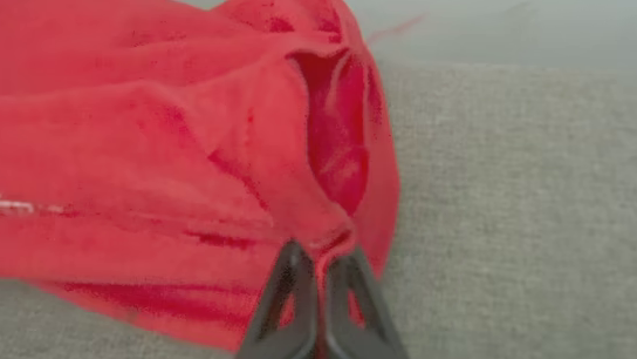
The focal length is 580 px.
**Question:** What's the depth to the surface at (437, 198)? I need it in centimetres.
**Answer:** 16.4

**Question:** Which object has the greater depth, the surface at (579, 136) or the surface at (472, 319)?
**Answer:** surface at (579, 136)

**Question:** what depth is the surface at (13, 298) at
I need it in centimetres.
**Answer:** 15.0

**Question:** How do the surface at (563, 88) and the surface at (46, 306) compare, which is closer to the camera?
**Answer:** surface at (46, 306)

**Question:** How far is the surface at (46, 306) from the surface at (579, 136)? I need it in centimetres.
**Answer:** 16.0

